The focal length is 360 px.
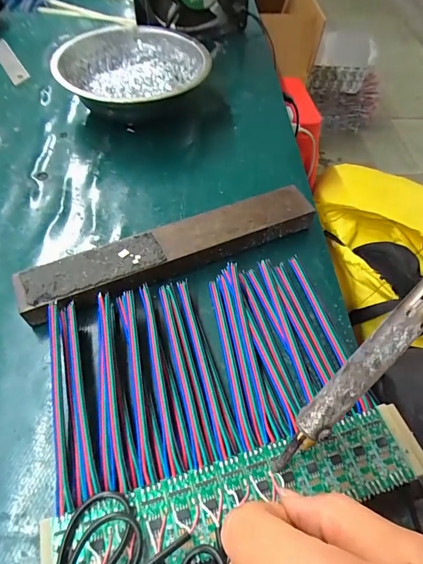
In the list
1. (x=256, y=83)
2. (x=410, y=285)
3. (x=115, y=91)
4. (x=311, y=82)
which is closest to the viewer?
(x=115, y=91)

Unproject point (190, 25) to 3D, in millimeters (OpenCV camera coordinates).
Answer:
(-25, -309, 439)

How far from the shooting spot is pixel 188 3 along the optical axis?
39.4cm

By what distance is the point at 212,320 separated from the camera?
0.701 feet

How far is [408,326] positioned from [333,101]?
5.382 feet

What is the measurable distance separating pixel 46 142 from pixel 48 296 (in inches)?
6.67

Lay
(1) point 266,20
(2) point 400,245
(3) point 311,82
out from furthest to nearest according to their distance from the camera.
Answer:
(3) point 311,82, (1) point 266,20, (2) point 400,245

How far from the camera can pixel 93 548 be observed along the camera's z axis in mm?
148

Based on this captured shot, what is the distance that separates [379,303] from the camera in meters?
0.827

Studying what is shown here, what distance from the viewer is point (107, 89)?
32.4 centimetres

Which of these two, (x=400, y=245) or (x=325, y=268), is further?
(x=400, y=245)

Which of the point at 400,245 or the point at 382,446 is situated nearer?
the point at 382,446

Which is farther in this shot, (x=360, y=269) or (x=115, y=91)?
(x=360, y=269)

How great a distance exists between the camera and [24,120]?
32.1cm

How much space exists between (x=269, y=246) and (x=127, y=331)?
0.109 metres

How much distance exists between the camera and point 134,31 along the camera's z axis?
35.3 cm

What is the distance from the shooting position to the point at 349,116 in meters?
1.546

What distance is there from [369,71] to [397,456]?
165.3cm

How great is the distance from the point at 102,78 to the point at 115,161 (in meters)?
0.104

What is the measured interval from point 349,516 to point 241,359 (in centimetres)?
9.1

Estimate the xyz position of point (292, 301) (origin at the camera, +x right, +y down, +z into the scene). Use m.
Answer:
(0.049, 0.012, 0.218)

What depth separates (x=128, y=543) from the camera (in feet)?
0.488

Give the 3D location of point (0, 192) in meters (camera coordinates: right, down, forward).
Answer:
(-0.156, -0.066, 0.269)
